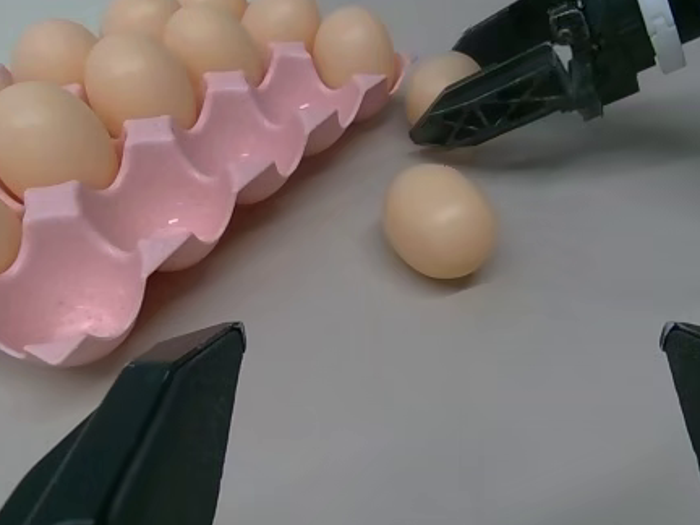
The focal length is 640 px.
Which lies at a shorter distance from the camera: the spot at pixel (457, 157) or the spot at pixel (388, 289)?
A) the spot at pixel (457, 157)
B) the spot at pixel (388, 289)
B
Is it the spot at pixel (600, 182) or the spot at pixel (81, 130) that's farther from the camera?
A) the spot at pixel (600, 182)
B) the spot at pixel (81, 130)
A
camera to the spot at pixel (67, 78) distance pls
A) 37.9 centimeters
B) 25.8 centimeters
B
which is nearer, the spot at pixel (404, 439) or the spot at pixel (242, 76)
A) the spot at pixel (242, 76)
B) the spot at pixel (404, 439)
B
Based on this photo, what's the distance between the spot at pixel (600, 182) and the spot at pixel (81, 130)?
A) 21.3 centimeters
B) 30.7 centimeters
C) 14.8 centimeters
D) 10.3 centimeters
A
Estimate how far the spot at pixel (242, 76) lies from the spot at pixel (457, 157) in the physical scene.
A) 10.1 centimeters
B) 4.8 centimeters
A
Estimate how far the spot at pixel (388, 289) lies from the spot at pixel (67, 78) in the physical scene.
A) 58.0 centimeters
B) 29.4 centimeters
C) 114.3 centimeters
D) 14.9 centimeters
D
